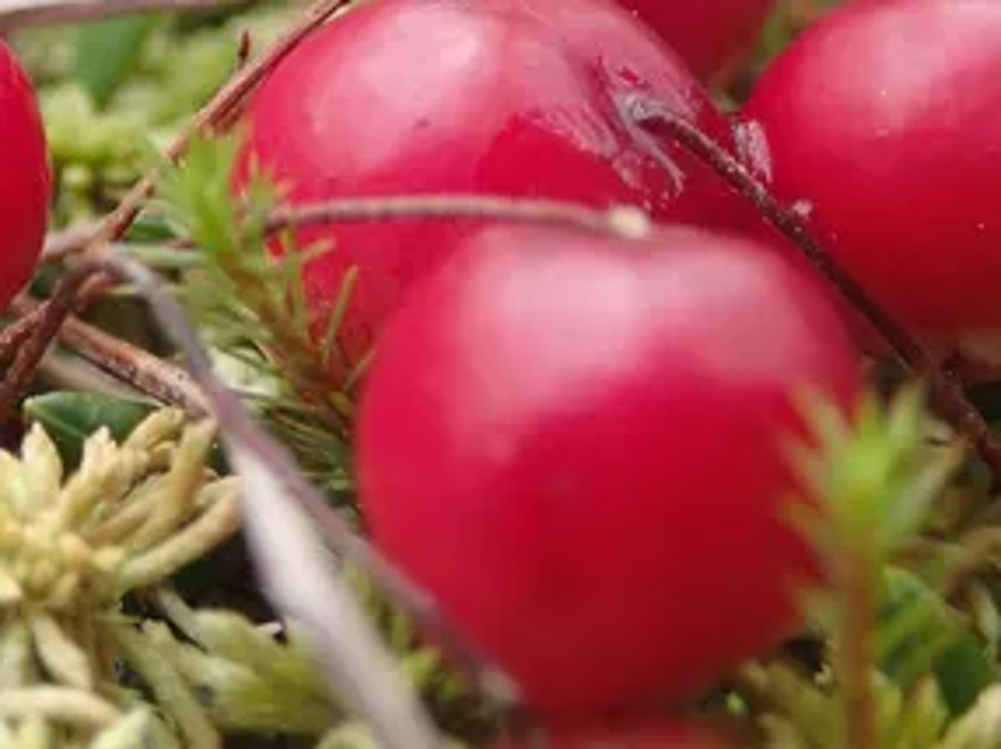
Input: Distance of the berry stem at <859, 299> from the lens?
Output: 7 cm
